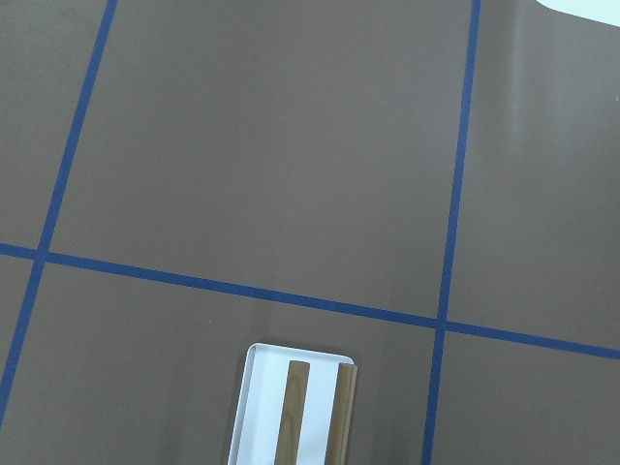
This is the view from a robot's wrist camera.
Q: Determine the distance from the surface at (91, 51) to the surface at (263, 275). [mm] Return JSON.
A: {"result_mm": 293}
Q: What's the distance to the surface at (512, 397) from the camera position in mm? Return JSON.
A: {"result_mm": 467}
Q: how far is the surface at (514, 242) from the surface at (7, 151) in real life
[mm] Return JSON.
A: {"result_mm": 532}
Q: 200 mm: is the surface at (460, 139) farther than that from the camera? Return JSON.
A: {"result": true}
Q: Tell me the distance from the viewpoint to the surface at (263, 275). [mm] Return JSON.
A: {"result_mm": 454}
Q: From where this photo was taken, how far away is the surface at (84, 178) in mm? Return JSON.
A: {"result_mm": 446}
